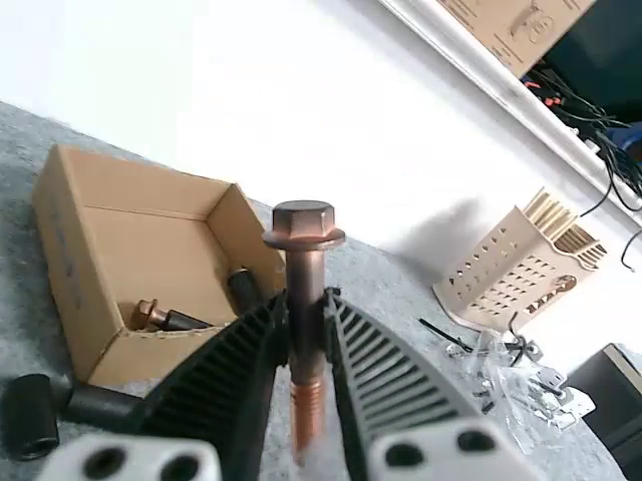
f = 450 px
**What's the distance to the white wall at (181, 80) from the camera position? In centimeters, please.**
That's 41.0 centimeters.

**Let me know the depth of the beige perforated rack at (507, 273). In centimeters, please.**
Roughly 54.9 centimeters from the viewpoint.

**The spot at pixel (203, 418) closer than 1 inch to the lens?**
no

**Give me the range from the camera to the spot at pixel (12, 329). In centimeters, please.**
It's roughly 23.6 centimeters from the lens.

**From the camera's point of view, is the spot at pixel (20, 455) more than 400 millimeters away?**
no

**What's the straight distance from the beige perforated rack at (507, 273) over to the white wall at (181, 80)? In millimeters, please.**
About 420 millimeters apart.

